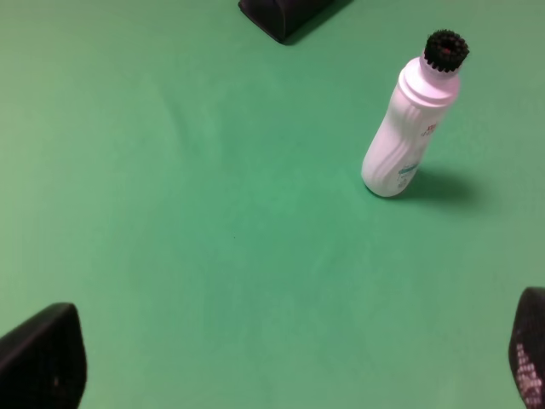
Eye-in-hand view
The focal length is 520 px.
What's the camera's distance to the spot at (x=163, y=312)? (in centimetres)
=> Along the camera's viewing axis, the spot at (x=163, y=312) is 36.5 cm out.
So how far is the spot at (x=468, y=376) from the spot at (x=36, y=155)? (in centimetres)
=> The direct distance between the spot at (x=468, y=376) and the spot at (x=36, y=155) works out to 37.0 cm.
Please give distance of the spot at (x=507, y=281) from the spot at (x=137, y=329). (in centimetres)
=> The spot at (x=507, y=281) and the spot at (x=137, y=329) are 27.7 cm apart.
Order the spot at (x=507, y=281) and the spot at (x=511, y=64) by distance to the camera: which is closest?
=> Of the spot at (x=507, y=281) and the spot at (x=511, y=64), nearest the camera position is the spot at (x=507, y=281).
i need the depth for the spot at (x=137, y=329)
(in centimetres)
=> Seen from the camera, the spot at (x=137, y=329) lies at a depth of 35.7 cm.
What's the distance to the spot at (x=36, y=155) from the camera position? (in centimetres)
=> The spot at (x=36, y=155) lies at roughly 42.7 cm from the camera.
Give me the depth of the spot at (x=445, y=36). (in centimetres)
=> From the viewpoint of this photo, the spot at (x=445, y=36) is 30.6 cm away.
camera to the spot at (x=468, y=376) distance pls
(in centimetres)
=> The spot at (x=468, y=376) lies at roughly 35.9 cm from the camera.
